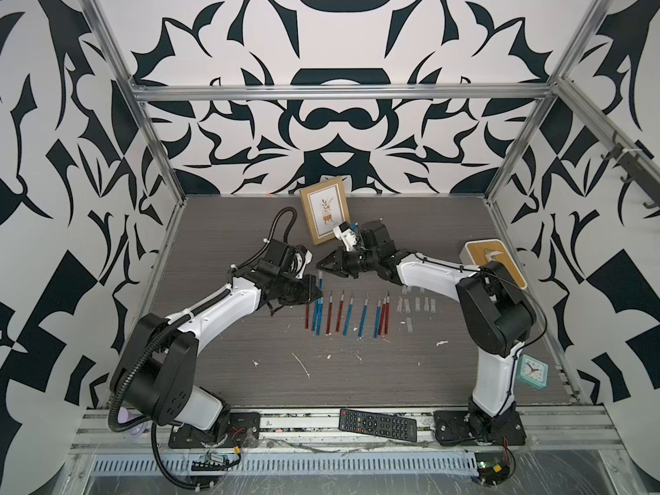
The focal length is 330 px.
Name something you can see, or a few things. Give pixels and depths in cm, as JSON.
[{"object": "red knife capped", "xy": [338, 322], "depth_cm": 92.2}, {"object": "black remote control", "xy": [354, 420], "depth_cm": 76.1}]
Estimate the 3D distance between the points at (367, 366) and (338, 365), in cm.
7.6
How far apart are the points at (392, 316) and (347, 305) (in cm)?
13.2
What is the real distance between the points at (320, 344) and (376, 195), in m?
0.62
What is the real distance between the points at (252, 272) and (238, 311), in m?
0.10
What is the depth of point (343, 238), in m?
0.88
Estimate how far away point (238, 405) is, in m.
0.79
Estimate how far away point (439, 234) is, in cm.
112.2
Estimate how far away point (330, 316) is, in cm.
93.4
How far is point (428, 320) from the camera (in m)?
0.93
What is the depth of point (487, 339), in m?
0.53
